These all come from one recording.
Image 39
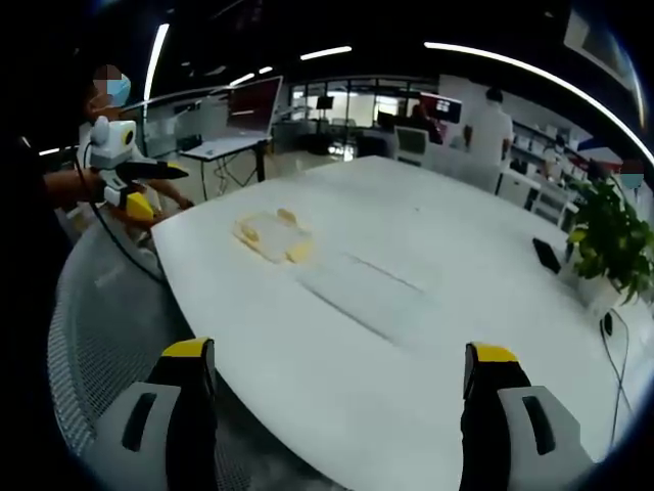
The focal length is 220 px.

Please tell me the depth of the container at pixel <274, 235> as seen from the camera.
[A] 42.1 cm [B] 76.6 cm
[A]
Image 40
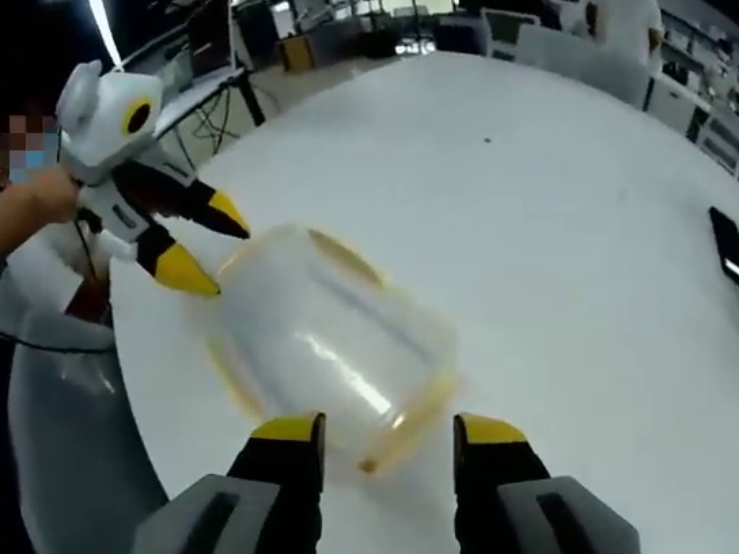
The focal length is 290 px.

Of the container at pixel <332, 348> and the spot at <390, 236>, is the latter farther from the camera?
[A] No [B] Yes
[B]
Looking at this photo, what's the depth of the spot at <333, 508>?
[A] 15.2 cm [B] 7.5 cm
[A]
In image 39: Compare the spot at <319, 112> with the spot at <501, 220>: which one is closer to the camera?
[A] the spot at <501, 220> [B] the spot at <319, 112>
[A]
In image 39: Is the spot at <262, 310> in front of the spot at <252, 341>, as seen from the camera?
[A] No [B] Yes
[A]
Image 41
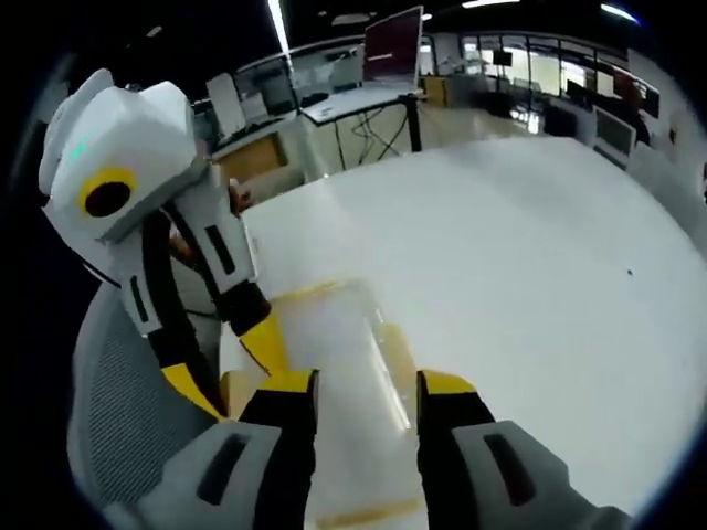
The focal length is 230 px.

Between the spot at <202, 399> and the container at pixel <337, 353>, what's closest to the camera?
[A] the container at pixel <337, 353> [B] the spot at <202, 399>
[B]
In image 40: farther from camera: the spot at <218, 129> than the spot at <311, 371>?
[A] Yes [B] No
[A]
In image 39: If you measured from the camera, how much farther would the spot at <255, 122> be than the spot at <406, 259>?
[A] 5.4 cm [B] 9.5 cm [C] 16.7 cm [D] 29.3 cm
[D]
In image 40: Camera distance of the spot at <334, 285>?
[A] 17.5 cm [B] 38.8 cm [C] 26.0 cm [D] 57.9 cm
[C]
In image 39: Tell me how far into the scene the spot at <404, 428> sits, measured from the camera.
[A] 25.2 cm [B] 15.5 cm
[B]
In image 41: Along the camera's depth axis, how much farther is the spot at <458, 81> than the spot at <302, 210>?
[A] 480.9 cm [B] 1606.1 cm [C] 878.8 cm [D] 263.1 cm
[D]
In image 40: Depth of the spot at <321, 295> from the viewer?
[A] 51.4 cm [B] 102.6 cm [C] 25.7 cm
[C]
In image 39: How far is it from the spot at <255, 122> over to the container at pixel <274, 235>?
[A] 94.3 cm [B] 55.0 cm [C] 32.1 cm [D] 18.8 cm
[B]
